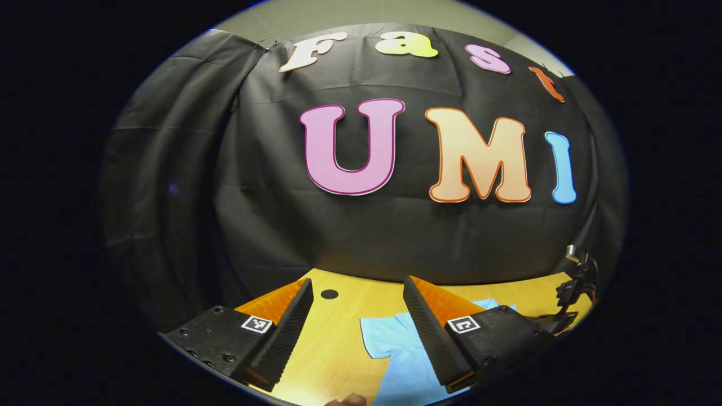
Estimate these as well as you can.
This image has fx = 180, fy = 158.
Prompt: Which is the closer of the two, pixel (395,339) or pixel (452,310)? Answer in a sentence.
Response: Of pixel (395,339) and pixel (452,310), nearest the camera position is pixel (452,310).

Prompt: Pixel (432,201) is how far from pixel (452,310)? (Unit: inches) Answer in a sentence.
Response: Pixel (452,310) and pixel (432,201) sit about 15.5 inches from each other.

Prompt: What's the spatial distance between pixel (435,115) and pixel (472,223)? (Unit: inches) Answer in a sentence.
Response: The straight-line distance between pixel (435,115) and pixel (472,223) is 13.6 inches.

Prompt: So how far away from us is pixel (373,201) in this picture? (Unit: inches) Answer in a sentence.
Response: The camera is separated from pixel (373,201) by 19.0 inches.

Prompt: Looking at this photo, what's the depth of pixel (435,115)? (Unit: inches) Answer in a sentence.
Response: Pixel (435,115) sits 15.7 inches from the camera.

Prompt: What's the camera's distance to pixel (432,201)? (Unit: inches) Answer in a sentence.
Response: The range from the camera to pixel (432,201) is 17.5 inches.

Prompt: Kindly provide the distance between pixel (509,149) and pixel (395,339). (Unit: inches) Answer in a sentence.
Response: The actual distance between pixel (509,149) and pixel (395,339) is close to 24.0 inches.

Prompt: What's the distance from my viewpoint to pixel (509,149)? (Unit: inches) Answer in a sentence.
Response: The photo places pixel (509,149) at a depth of 13.8 inches.

